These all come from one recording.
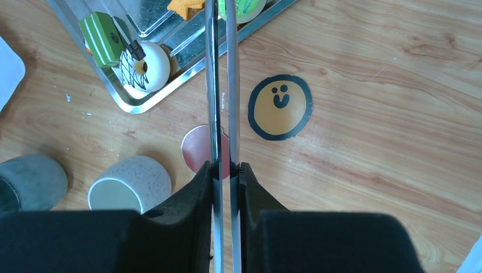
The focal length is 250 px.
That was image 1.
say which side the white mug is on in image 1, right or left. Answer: left
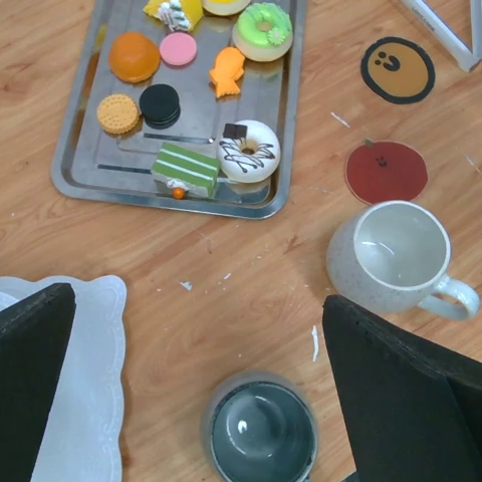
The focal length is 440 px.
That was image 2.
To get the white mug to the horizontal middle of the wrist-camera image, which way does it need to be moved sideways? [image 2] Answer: left
